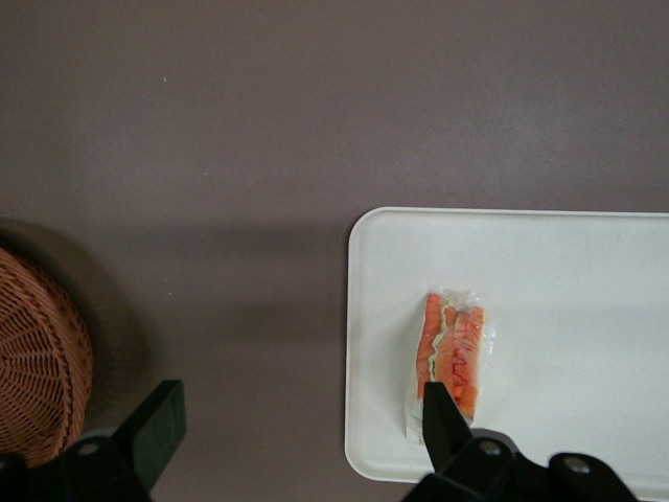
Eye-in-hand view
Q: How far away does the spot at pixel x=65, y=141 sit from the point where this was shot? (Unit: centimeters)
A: 38
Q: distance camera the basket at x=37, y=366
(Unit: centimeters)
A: 40
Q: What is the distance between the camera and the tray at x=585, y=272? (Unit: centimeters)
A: 35
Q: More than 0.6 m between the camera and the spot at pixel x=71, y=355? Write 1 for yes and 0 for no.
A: 0
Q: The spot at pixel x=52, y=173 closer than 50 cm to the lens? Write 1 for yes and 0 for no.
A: 1
